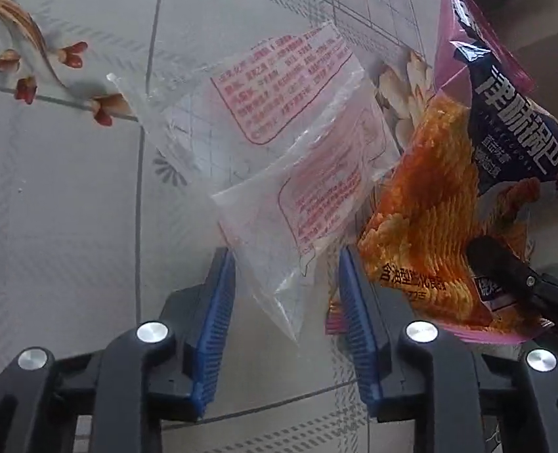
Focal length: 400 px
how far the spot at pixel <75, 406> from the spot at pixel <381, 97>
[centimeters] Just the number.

20.3

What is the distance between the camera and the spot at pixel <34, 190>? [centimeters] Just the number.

9.6

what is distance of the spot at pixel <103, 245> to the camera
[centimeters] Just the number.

10.8

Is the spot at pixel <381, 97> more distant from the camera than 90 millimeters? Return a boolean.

true

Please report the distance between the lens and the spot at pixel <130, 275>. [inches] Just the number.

4.4

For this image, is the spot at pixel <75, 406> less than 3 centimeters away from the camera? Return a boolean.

false

